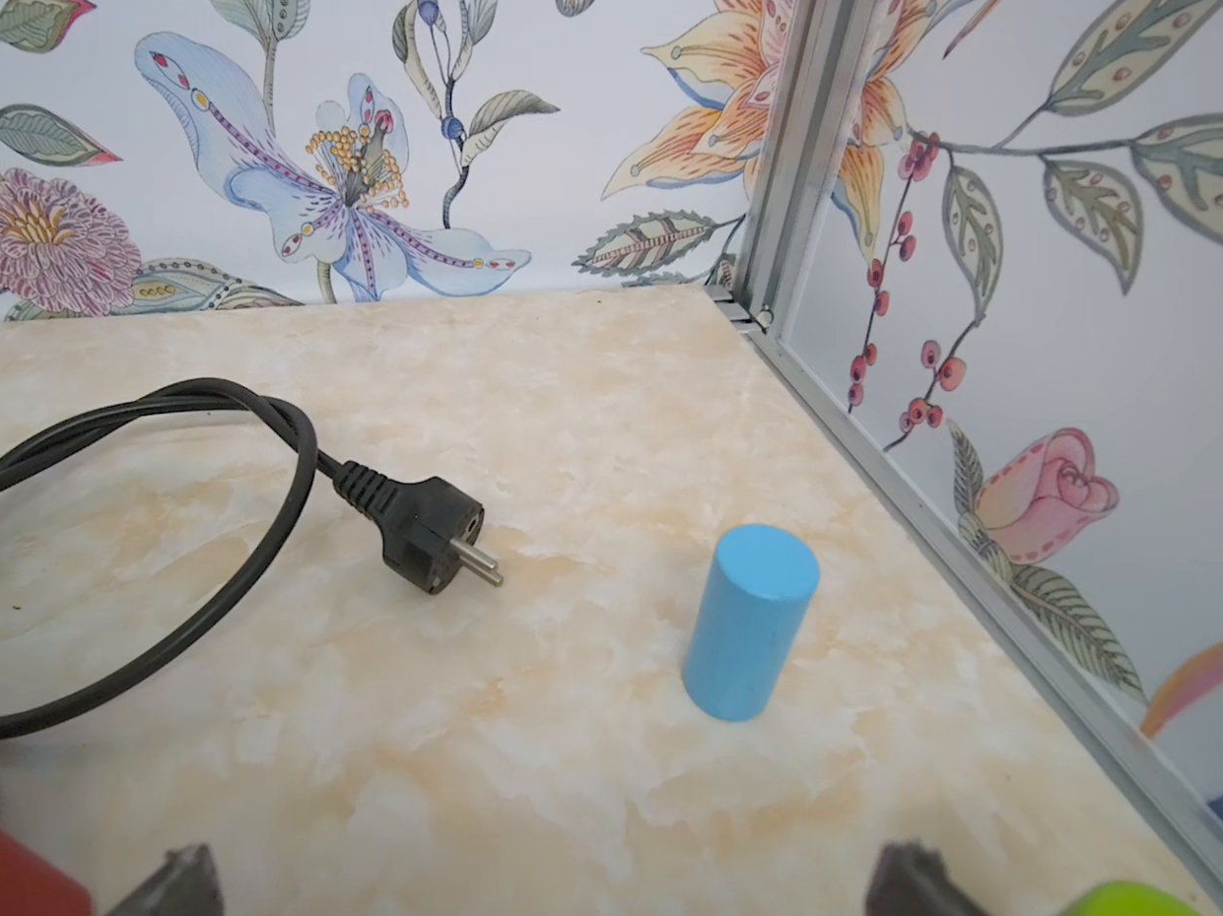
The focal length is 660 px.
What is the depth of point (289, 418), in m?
0.27
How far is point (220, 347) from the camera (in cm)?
37.5
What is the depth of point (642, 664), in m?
0.23
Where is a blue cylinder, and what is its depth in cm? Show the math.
Position in the image: (764, 572)
Opposite edges: (705, 710), (782, 530)
Apparent size = sqrt((782 - 705)**2 + (710 - 530)**2) = 196 px
Real size ~ 6.1 cm
Depth = focal length * real size / apparent size = 660 * 6.1 / 196 = 20.5 cm
